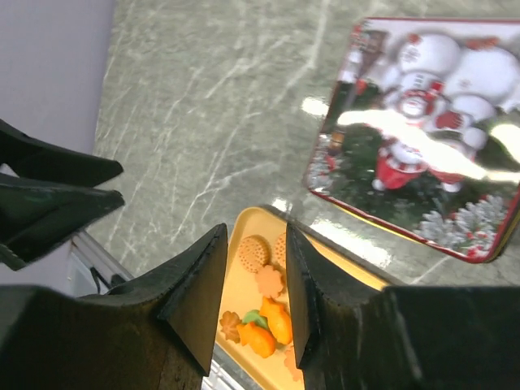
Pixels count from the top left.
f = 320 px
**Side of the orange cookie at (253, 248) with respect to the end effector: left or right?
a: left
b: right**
a: left

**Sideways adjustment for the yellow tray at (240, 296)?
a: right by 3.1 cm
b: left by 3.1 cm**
b: left by 3.1 cm

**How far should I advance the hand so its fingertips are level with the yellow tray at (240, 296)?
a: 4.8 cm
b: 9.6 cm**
b: 9.6 cm

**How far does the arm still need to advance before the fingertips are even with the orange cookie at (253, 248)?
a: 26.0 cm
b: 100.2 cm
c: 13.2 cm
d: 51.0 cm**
c: 13.2 cm

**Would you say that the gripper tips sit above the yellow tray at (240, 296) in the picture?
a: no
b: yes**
b: yes

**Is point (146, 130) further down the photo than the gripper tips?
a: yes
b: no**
b: no

